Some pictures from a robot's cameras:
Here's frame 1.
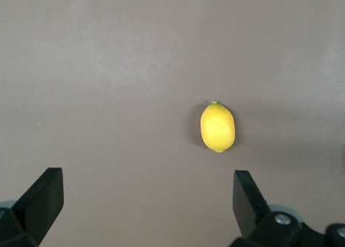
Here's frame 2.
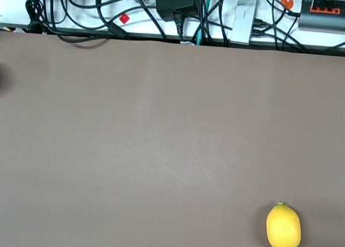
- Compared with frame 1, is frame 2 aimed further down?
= no
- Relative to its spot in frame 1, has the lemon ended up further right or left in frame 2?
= right
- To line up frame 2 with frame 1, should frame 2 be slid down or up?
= up
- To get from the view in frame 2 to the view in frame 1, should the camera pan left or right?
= right
